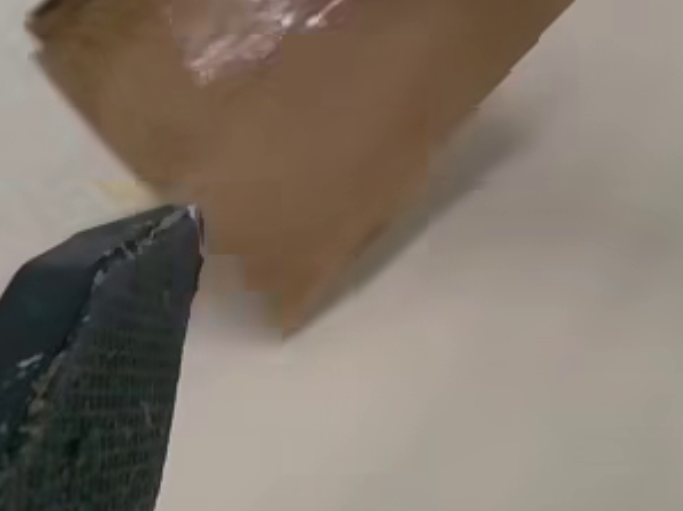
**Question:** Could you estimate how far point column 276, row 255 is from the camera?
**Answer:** 32.2 cm

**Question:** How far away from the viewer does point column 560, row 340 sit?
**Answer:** 31.5 cm

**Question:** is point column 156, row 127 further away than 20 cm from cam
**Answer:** yes

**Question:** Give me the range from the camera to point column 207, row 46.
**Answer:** 29.9 cm

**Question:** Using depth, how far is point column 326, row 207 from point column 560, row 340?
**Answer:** 9.4 cm

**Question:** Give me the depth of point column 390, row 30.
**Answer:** 31.5 cm

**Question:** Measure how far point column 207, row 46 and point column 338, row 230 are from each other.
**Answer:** 7.9 cm

